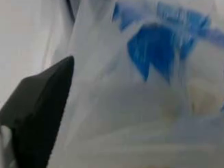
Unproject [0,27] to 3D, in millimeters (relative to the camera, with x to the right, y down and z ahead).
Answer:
(-102, -40, 213)

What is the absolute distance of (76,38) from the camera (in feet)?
0.774

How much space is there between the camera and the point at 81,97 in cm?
23.7

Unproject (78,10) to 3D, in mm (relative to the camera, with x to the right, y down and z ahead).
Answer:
(-34, -56, 229)

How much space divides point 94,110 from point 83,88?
0.023m

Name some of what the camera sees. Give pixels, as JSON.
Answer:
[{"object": "garbage bag", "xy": [172, 108]}]

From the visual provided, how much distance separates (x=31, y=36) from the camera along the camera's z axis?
0.224 meters

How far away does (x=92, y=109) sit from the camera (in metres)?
0.243

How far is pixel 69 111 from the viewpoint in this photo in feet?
0.769

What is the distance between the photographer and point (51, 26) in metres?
0.230

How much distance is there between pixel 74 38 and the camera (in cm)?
23.5

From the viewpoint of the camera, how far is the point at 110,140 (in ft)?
0.852

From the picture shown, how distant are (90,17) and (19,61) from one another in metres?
0.076
